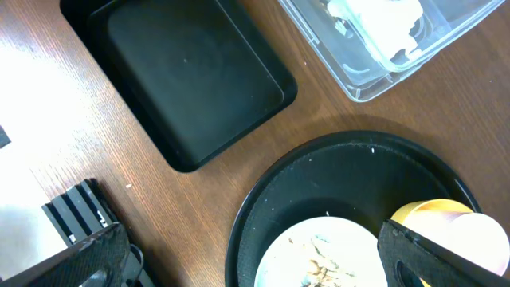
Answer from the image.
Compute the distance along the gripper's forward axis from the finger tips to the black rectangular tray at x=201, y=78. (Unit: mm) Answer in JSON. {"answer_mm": 290}
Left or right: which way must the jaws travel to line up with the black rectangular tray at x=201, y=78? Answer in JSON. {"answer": "left"}
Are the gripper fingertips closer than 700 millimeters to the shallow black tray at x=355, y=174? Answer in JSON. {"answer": true}
